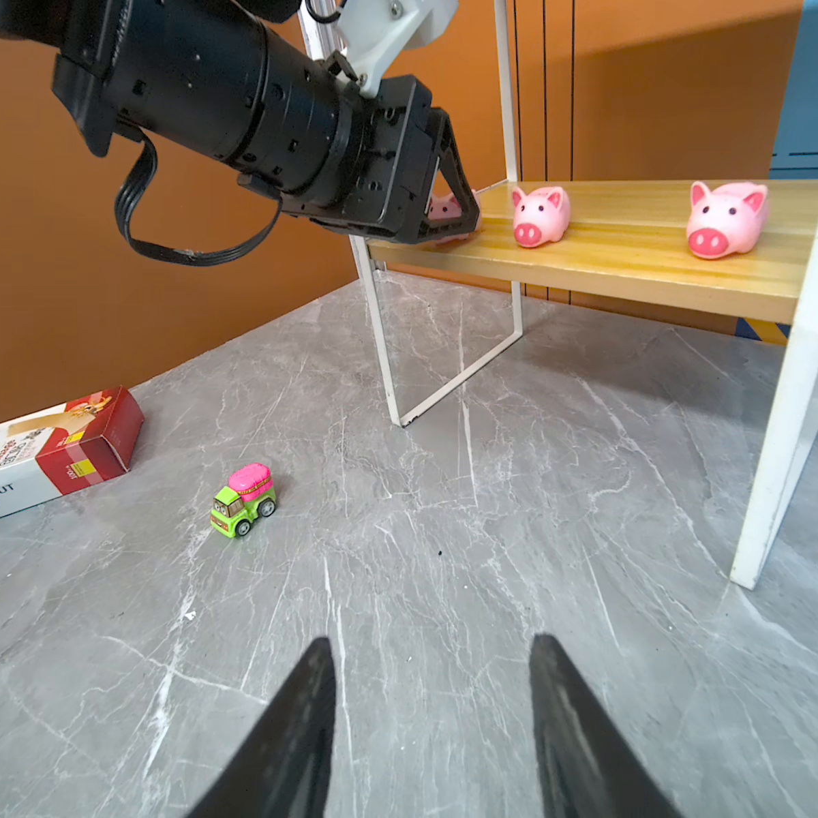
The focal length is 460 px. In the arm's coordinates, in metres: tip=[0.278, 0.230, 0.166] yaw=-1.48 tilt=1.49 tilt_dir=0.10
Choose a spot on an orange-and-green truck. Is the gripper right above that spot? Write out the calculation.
Orange-and-green truck: at (245, 501)
Spot straight below the gripper: below the image
Error right in the image ≈ -0.163 m
Error up in the image ≈ 0.210 m
Image right, in the arm's axes = (cos(yaw), sin(yaw)) = (cos(-1.48), sin(-1.48)) = (0.091, -0.996)
Image up, in the arm's axes = (-sin(yaw), cos(yaw)) = (0.996, 0.091)
Move = error right × image right + error up × image up = -0.163 × (0.091, -0.996) + 0.210 × (0.996, 0.091) = (0.194, 0.181) m
New position = tip + move = (0.278, 0.230) + (0.194, 0.181) = (0.472, 0.411) m
Length of the move = √(0.194² + 0.181²) = 0.265 m
Lined up (within 0.02 m)? 0.265 ≥ 0.02, so no
